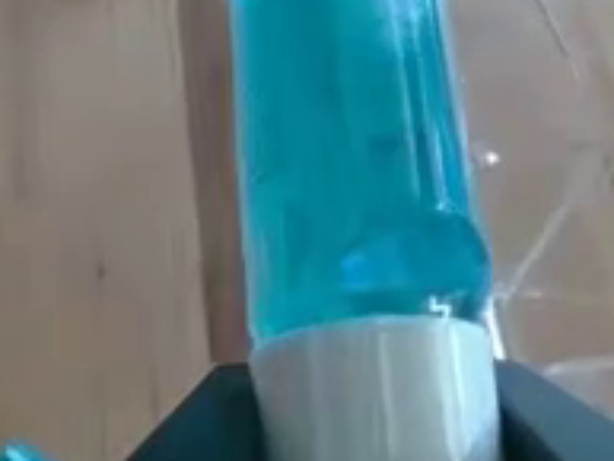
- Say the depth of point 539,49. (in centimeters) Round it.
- 38 centimeters
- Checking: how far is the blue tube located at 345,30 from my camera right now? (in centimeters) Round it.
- 9 centimeters
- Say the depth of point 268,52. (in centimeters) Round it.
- 9 centimeters
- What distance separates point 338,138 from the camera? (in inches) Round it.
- 3 inches
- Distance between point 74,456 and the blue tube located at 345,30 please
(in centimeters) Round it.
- 21 centimeters
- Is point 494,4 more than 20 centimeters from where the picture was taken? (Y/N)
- Y
